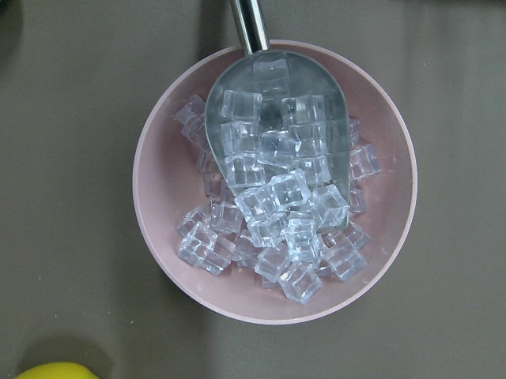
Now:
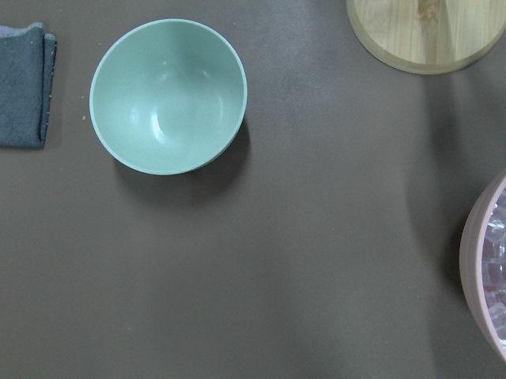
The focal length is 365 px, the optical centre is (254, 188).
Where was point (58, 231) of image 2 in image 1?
out of view
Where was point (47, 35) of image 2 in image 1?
out of view
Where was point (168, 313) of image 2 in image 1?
out of view
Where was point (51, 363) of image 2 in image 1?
out of view
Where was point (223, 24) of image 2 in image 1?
out of view
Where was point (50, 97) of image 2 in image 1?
out of view
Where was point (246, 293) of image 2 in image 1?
out of view
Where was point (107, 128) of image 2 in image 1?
out of view
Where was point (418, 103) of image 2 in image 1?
[191, 19]
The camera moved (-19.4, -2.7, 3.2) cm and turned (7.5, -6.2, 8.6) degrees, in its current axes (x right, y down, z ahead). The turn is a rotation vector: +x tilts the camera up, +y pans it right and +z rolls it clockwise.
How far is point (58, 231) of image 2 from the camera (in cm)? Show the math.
Match in image 1: out of view, so can't triangulate
Estimated depth ≈ 35.8 cm
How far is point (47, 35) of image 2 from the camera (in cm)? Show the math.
Match in image 1: out of view, so can't triangulate
Estimated depth ≈ 37.3 cm
